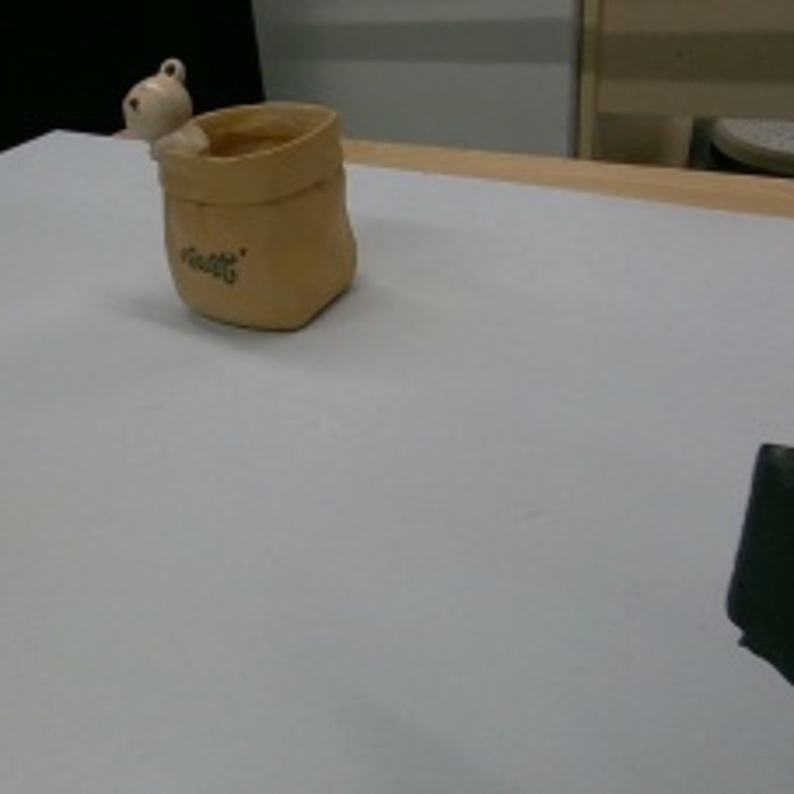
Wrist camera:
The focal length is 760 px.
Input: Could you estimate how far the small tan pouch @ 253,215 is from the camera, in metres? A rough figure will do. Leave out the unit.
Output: 0.29
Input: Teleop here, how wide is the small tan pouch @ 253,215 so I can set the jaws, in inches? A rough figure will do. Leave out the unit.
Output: 3
